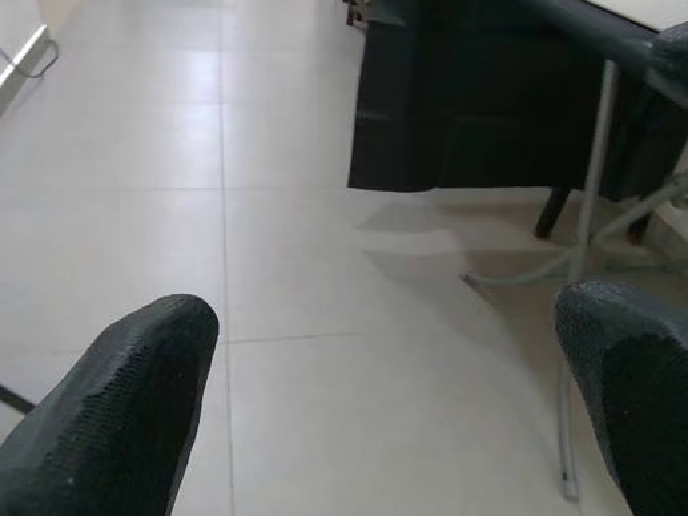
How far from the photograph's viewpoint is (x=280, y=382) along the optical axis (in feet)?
3.179

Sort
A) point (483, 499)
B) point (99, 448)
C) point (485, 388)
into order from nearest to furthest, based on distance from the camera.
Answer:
point (99, 448) < point (483, 499) < point (485, 388)

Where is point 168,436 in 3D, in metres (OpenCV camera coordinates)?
(-0.025, 0.025, 0.078)

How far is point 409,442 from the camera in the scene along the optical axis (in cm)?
90.5

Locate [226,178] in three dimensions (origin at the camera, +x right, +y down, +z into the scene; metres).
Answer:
(-0.306, -0.209, 1.422)

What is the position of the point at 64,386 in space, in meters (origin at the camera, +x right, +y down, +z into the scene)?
(-0.036, 0.016, 0.070)

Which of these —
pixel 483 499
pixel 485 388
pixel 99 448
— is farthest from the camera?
pixel 485 388

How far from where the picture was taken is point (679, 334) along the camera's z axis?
7.2cm

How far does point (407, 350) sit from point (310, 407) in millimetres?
220

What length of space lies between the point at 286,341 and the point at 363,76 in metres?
0.514

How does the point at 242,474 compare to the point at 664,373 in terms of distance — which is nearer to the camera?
the point at 664,373

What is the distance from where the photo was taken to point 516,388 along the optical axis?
0.994 meters

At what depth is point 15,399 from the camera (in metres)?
0.833

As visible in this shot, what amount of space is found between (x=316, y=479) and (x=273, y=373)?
8.10 inches

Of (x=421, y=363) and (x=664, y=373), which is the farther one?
(x=421, y=363)

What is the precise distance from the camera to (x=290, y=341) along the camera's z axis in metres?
1.035

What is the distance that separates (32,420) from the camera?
0.215 feet

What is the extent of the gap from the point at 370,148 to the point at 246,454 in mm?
604

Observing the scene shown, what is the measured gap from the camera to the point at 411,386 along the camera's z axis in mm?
981

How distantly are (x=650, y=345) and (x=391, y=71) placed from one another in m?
0.957

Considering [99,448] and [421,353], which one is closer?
[99,448]

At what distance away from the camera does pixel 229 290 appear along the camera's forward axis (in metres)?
1.120
